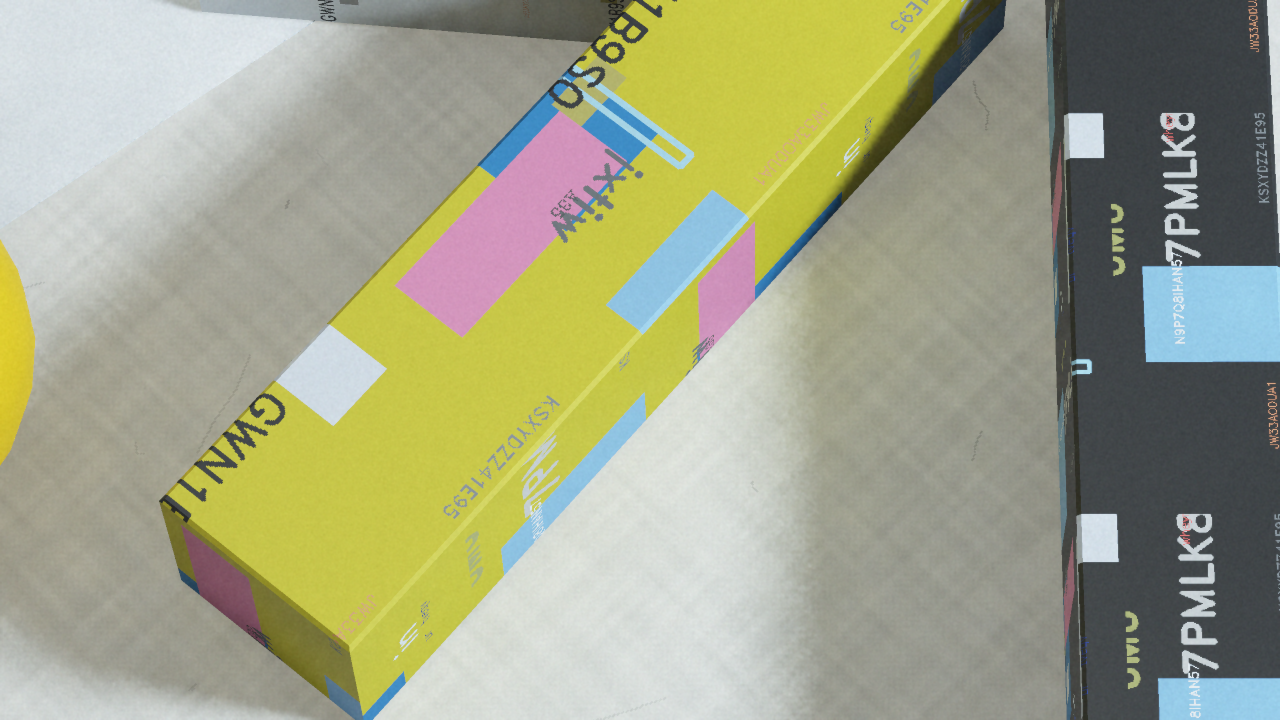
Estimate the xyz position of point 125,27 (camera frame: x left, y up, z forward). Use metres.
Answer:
(0.099, 0.064, 0.965)

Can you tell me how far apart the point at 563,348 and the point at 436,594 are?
0.161 ft

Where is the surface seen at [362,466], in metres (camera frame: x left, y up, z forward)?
(0.049, -0.019, 0.884)

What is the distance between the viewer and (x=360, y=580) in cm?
87.5

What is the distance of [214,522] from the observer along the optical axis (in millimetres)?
880

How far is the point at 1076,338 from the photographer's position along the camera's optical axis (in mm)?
887

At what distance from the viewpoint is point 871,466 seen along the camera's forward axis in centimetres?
92.5

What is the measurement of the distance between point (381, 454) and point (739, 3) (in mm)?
110

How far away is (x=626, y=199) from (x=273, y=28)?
0.319ft

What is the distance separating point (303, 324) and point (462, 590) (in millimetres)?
69

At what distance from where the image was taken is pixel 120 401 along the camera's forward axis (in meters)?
0.933

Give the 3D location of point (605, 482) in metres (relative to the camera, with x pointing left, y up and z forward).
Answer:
(0.006, -0.023, 0.924)

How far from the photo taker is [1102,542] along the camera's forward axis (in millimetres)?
871

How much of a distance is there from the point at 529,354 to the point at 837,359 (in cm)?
7.0

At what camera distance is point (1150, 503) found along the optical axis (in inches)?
34.40

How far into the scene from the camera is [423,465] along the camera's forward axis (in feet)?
2.899

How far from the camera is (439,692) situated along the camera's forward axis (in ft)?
2.979

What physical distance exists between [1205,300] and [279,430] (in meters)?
0.166
